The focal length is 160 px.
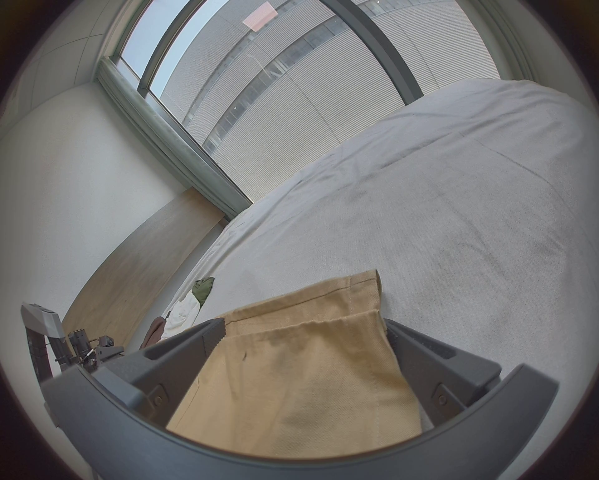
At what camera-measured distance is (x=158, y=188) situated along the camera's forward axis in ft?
3.345

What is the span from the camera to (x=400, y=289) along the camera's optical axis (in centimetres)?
11.1

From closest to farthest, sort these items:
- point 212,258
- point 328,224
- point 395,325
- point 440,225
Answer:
point 395,325 < point 440,225 < point 328,224 < point 212,258

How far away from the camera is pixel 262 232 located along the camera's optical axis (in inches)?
18.41

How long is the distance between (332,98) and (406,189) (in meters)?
0.959

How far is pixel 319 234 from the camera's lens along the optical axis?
0.834ft

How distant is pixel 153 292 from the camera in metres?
0.730

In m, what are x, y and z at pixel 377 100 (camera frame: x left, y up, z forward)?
(-0.456, 0.811, 0.700)

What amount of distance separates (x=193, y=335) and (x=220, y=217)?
141.7 cm

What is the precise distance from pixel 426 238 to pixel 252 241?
17.26 inches

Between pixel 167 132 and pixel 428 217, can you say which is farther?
pixel 167 132

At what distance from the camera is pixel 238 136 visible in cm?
102.6

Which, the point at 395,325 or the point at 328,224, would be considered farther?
the point at 328,224

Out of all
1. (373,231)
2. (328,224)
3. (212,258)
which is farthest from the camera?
(212,258)

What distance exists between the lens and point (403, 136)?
314mm

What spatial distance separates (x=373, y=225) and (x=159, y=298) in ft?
3.821

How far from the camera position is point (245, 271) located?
35.0cm

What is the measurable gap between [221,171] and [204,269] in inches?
35.93

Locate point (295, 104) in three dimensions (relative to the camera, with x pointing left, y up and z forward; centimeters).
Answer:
(1.8, 84.1, 82.3)

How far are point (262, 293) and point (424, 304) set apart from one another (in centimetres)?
21.3

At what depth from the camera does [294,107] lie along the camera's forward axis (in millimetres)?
836

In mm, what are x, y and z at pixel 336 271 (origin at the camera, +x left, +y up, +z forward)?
(-42, -34, 175)
